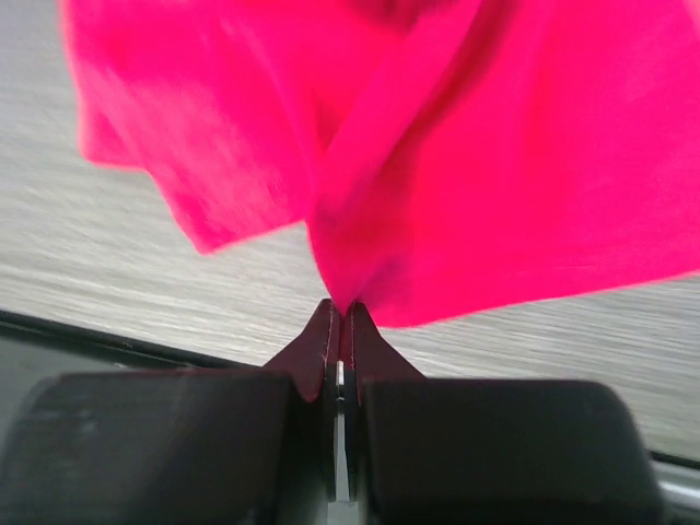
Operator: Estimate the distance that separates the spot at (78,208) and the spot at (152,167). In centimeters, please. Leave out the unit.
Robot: 6.5
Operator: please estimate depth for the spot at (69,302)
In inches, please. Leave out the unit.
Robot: 9.6
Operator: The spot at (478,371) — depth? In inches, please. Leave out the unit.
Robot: 8.1
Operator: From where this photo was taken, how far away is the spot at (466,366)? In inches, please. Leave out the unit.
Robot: 8.1
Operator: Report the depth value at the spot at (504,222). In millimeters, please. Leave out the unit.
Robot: 170
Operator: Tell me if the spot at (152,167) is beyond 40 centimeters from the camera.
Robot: Nope.
